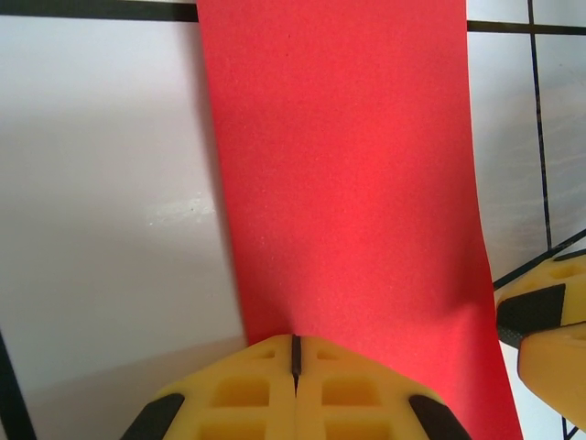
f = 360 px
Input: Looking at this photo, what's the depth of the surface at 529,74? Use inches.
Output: 6.0
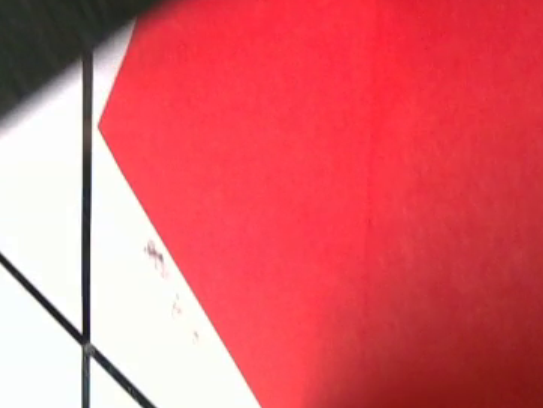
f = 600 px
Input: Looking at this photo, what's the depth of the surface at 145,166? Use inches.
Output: 4.3
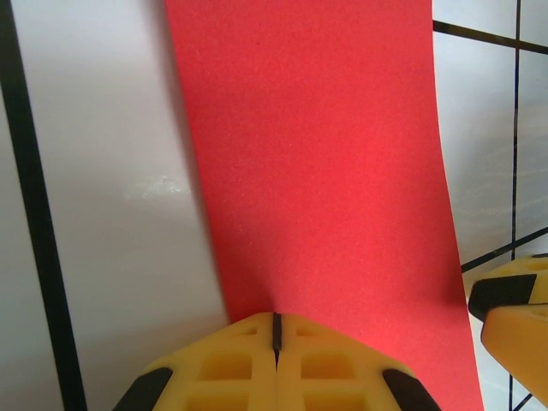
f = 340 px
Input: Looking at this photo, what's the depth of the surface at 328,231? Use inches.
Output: 4.1
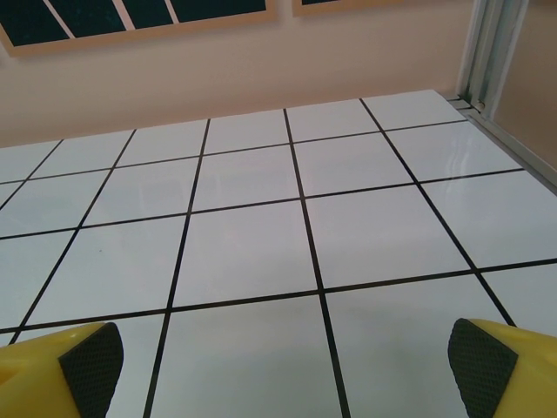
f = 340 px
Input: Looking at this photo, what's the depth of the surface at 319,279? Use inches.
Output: 9.1
